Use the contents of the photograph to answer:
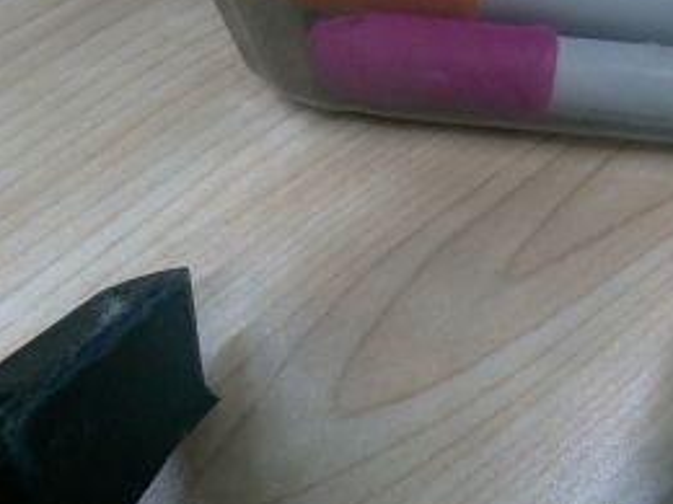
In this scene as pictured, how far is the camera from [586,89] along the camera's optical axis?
10.0cm

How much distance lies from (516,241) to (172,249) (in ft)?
0.221

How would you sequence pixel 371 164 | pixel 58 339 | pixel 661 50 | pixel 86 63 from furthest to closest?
pixel 86 63, pixel 371 164, pixel 661 50, pixel 58 339

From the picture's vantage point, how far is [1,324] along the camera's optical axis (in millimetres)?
113

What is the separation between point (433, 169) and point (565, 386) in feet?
0.168

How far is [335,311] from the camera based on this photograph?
0.106 metres

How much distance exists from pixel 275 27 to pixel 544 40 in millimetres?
50

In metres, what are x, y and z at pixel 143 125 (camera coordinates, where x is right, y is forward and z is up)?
(-0.041, 0.131, 0.027)

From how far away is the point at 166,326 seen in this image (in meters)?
0.080

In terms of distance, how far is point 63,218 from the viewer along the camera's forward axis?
0.122 m

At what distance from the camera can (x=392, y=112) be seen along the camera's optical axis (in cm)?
11.6

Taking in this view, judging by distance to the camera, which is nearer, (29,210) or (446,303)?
(446,303)

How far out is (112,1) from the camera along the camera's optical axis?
149 millimetres

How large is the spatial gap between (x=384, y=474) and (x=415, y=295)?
32 millimetres

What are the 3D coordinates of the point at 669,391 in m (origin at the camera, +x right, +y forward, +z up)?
(0.059, 0.091, -0.025)

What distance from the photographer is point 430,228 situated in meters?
0.111

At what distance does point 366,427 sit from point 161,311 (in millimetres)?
39

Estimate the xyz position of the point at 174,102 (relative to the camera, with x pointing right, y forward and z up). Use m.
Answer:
(-0.035, 0.133, 0.033)

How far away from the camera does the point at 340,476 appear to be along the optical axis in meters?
0.093

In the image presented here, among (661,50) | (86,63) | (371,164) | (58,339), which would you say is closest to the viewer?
(58,339)

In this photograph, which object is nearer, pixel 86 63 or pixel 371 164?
pixel 371 164
